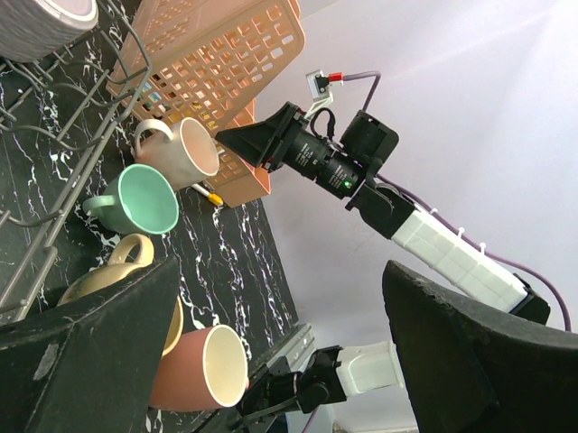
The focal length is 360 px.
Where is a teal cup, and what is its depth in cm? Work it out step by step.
Pixel: (137, 203)
Edges: (110, 229), (168, 182)
Size in the image = sqrt((168 - 110)^2 + (229 - 182)^2) = 75 px
Real size ≈ 9.1 cm
Distance from the camera = focal length * real size / size in the image = 360 * 9.1 / 75 = 43.7 cm
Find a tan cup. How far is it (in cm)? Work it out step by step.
Pixel: (201, 376)
Edges: (198, 330), (198, 410)
Size in the image = 410 - 330 = 80 px
Real size ≈ 7.7 cm
Distance from the camera = focal length * real size / size in the image = 360 * 7.7 / 80 = 34.6 cm
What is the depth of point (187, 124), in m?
0.50
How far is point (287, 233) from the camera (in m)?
0.91
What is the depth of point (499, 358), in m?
0.07
